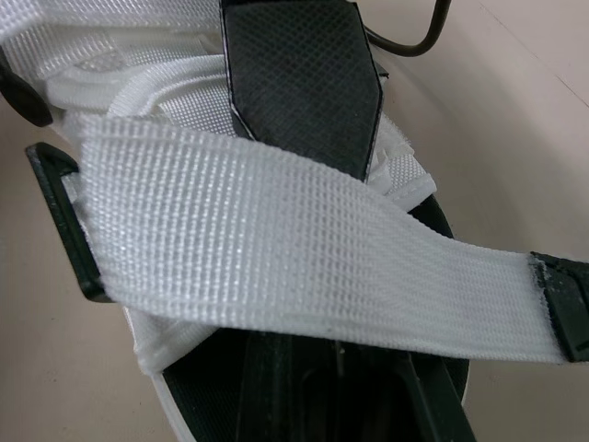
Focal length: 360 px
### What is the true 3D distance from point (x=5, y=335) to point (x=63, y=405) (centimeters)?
My estimate is 2.7 centimeters.

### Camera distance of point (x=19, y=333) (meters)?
Depth: 0.099 meters.

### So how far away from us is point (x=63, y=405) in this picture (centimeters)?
Roughly 9.0 centimeters.

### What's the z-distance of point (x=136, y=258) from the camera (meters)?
0.051 meters, roughly.

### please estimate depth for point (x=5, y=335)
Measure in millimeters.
About 98 millimeters from the camera.

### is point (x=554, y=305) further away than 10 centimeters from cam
no

